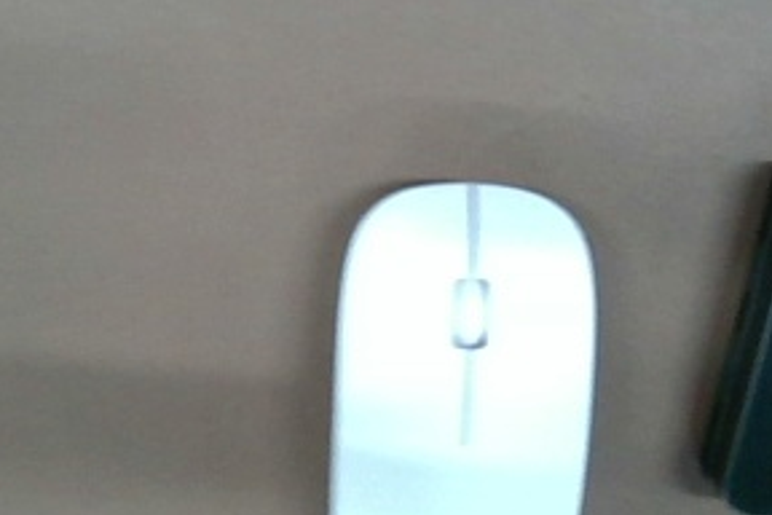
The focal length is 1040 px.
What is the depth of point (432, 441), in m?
0.234
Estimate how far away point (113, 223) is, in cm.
24.4
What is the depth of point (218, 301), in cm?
24.9
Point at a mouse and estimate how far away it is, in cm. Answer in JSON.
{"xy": [467, 277], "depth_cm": 22.6}
